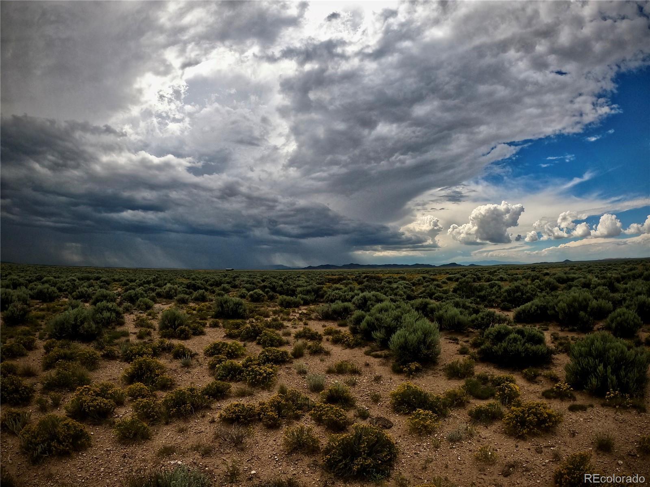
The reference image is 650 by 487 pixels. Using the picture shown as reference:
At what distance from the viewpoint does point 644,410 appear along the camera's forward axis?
23.8ft

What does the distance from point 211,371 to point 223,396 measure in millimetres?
2129

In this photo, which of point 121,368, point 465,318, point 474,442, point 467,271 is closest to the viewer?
point 474,442

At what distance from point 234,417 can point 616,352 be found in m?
10.6

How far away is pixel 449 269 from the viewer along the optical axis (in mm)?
72688

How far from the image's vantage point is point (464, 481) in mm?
5887

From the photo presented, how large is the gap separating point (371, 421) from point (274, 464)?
9.02 feet

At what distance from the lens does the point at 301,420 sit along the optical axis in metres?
8.24

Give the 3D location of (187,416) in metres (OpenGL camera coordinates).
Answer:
(-3.70, -4.67, -8.23)

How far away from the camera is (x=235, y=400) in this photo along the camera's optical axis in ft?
30.3

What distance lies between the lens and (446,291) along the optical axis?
26.7 meters

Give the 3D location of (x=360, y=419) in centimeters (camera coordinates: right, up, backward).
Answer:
(96, -471, -821)

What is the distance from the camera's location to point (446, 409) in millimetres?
8312

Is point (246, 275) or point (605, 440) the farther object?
point (246, 275)

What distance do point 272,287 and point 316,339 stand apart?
60.1ft

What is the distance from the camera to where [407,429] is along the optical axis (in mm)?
7617

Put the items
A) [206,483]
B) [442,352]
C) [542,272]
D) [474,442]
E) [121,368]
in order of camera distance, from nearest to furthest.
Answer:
[206,483], [474,442], [121,368], [442,352], [542,272]

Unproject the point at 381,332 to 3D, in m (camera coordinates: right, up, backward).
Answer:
(2.56, -4.08, -13.94)

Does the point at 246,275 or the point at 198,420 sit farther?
the point at 246,275

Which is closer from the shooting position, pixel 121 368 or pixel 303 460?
pixel 303 460

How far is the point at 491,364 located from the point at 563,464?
615cm

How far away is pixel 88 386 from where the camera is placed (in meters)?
8.87

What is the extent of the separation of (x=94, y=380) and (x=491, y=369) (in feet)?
44.8
